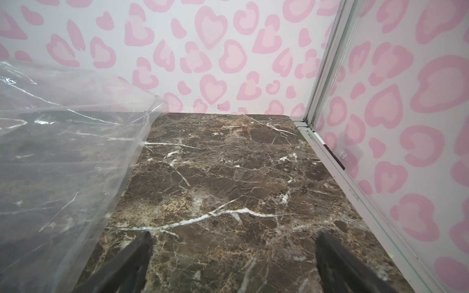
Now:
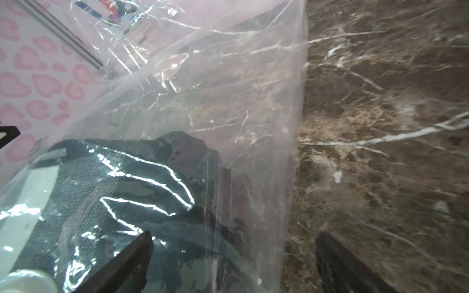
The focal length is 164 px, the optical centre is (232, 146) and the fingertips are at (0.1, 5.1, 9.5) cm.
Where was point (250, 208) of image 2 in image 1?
out of view
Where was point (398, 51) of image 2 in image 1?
[204, 163]
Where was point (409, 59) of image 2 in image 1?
[207, 169]
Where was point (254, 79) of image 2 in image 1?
[101, 162]
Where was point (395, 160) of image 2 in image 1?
[181, 240]
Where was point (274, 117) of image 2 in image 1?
[102, 202]
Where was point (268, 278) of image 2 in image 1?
out of view
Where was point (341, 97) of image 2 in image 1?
[164, 188]
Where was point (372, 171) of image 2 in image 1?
[164, 251]
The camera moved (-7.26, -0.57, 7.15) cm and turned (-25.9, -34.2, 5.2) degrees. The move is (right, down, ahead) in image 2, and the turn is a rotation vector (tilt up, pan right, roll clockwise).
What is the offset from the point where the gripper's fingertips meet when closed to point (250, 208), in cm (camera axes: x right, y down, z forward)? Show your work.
Match in image 1: out of view, so can't triangulate
Depth: about 18.6 cm
Right of the camera: about 2.1 cm
Down from the camera: about 6.5 cm
Offset = (right, down, depth) - fingertips = (2.1, 6.5, 18.6) - (0.1, 5.1, 9.5) = (2.0, 1.4, 9.1) cm
Between the fingers? no
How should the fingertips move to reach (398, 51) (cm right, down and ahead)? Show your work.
Match in image 1: (204, 163)
Lens distortion: small
With the camera's turn undone = (204, 163) rotated by (25.9, 34.2, -5.2) degrees = (308, 80)
Disparity in x = 308 - 398 = -90 px
Pixels from centre = 308 - 232 = 76 px
Depth = (focal length * move right - pixels from centre * move ahead) / disparity = (164 * (-7.26) - 76 * 7.15) / (-90) = (-1190.64 - 543.4) / (-90) = -1734.04 / (-90) = 19.3 cm
Right of the camera: about 19.5 cm
Down from the camera: about -10.5 cm
Offset = (right, down, depth) - fingertips = (19.5, -10.5, 19.3) - (0.1, 5.1, 9.5) = (19.4, -15.6, 9.8) cm
Between the fingers? no
